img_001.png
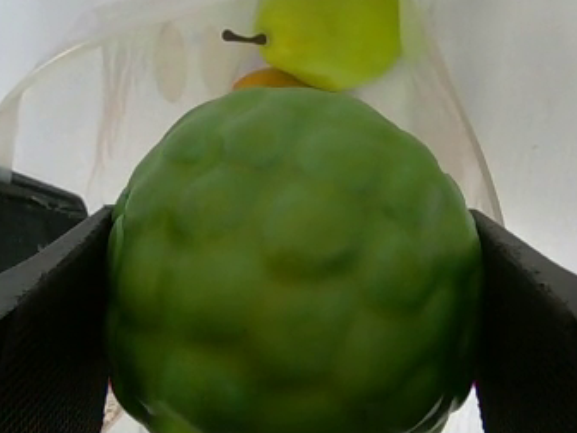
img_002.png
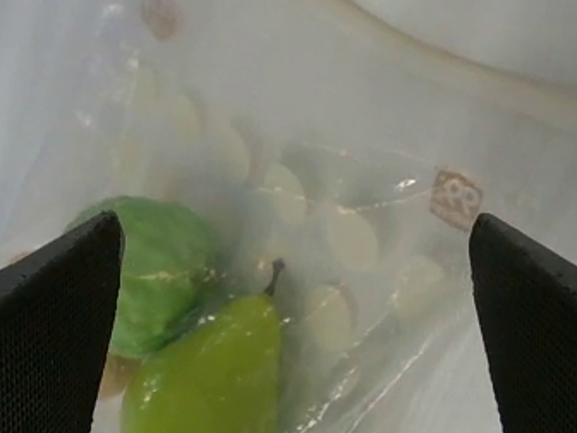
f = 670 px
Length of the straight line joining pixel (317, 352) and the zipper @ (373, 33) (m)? 0.143 m
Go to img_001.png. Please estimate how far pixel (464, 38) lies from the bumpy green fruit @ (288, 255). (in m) 0.285 m
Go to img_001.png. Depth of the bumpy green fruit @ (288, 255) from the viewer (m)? 0.115 m
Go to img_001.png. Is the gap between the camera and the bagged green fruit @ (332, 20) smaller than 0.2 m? no
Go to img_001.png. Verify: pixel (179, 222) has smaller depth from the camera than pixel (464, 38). yes
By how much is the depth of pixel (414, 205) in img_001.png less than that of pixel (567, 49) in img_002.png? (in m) 0.110 m
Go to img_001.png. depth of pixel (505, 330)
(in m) 0.122 m
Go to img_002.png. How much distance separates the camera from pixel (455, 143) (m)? 0.262 m
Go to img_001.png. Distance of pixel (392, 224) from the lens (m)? 0.120 m
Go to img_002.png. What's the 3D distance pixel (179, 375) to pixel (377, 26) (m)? 0.170 m
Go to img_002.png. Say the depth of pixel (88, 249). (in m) 0.127 m
